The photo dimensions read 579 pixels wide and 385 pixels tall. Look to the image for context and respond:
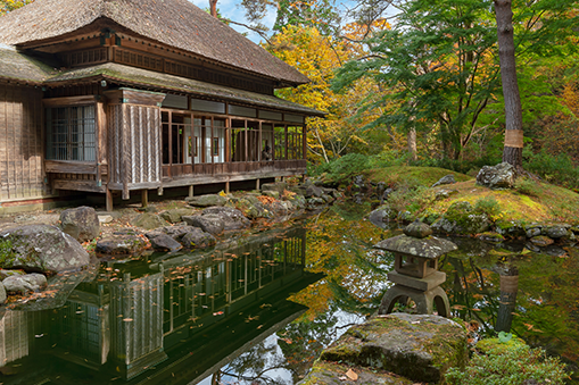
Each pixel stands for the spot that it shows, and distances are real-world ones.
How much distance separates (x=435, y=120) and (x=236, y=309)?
16776 millimetres

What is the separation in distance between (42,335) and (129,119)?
7.36 metres

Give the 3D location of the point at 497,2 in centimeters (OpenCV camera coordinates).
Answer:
(679, -622, 1338)

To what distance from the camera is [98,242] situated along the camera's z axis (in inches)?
361

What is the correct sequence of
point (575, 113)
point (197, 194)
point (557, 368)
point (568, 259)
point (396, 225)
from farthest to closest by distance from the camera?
1. point (575, 113)
2. point (197, 194)
3. point (396, 225)
4. point (568, 259)
5. point (557, 368)

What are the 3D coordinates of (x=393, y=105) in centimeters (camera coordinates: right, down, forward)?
(519, -443, 2081)

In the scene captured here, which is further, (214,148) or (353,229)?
(214,148)

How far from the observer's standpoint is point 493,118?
19515mm

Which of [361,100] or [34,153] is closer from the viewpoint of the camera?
[34,153]

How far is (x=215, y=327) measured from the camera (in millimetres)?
6044

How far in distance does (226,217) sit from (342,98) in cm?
1405

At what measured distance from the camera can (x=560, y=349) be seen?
4.99 m

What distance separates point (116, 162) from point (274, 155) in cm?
973

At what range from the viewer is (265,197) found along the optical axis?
633 inches

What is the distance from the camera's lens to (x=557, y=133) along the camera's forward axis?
2157cm

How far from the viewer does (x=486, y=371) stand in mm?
3502

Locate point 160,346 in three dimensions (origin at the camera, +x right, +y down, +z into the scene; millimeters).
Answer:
(-1642, 1961, 5412)

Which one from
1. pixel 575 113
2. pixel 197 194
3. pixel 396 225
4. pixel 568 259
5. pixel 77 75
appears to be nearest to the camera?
pixel 568 259

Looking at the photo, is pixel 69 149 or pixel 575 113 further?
pixel 575 113

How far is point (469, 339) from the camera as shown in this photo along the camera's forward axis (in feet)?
17.2

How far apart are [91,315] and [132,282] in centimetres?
138

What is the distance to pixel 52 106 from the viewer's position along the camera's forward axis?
12258 mm

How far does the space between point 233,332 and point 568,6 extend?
14614mm
